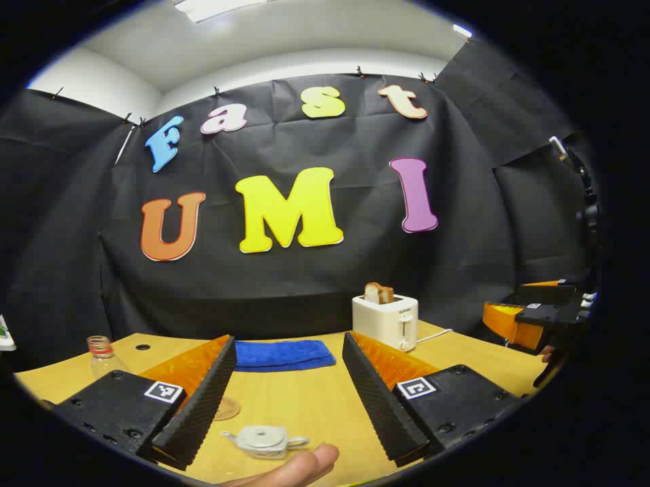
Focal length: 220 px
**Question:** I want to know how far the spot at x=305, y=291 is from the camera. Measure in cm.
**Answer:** 64.7 cm

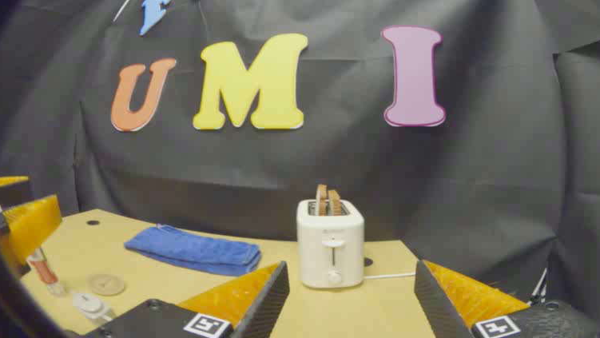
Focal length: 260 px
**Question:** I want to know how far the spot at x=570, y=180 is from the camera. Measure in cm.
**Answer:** 36.2 cm

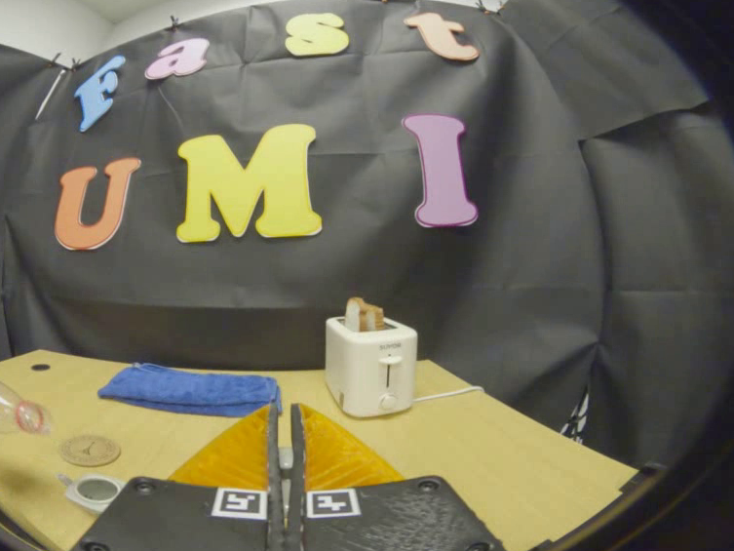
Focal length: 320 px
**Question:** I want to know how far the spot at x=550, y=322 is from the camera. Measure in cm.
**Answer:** 68.0 cm

